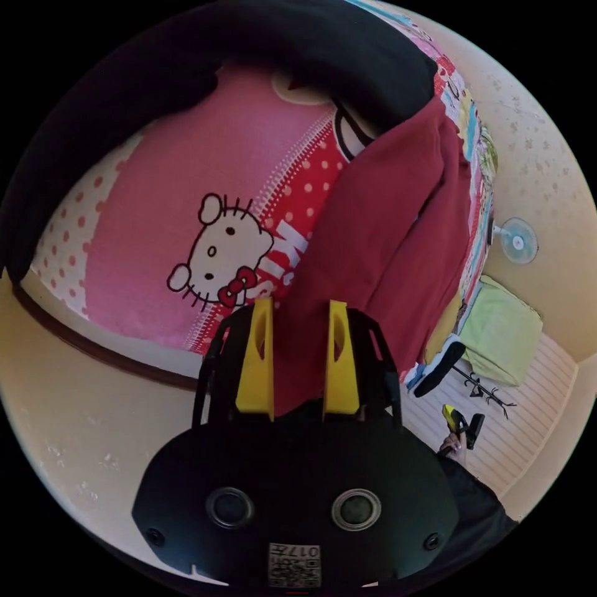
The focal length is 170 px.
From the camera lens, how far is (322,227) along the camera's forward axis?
134 mm

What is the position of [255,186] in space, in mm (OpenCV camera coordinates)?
(-31, -80, 100)

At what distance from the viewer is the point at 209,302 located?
12.0 centimetres

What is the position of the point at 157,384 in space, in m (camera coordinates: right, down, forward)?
(-0.644, 0.352, 0.574)

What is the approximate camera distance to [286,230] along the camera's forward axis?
0.126 meters

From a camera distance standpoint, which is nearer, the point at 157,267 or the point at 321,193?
the point at 157,267

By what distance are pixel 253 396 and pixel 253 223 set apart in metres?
0.105

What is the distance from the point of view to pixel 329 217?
0.434 ft

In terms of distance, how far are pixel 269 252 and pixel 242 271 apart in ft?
0.079

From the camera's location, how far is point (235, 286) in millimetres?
124

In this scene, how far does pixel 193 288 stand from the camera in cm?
11.0

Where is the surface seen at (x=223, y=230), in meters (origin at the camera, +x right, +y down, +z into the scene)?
(-0.051, -0.049, 0.103)

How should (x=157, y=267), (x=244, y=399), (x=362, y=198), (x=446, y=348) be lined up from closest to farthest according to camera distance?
(x=244, y=399), (x=157, y=267), (x=362, y=198), (x=446, y=348)

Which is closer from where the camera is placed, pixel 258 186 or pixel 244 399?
pixel 244 399

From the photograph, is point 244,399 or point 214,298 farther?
point 214,298

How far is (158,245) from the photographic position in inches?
3.34

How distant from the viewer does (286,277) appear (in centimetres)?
14.2

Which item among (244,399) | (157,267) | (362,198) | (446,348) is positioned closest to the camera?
(244,399)

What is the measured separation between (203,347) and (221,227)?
10.6 centimetres

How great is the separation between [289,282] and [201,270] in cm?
7.0

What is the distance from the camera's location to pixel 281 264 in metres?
0.135

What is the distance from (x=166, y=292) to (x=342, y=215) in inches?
5.77

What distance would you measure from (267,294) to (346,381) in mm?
93
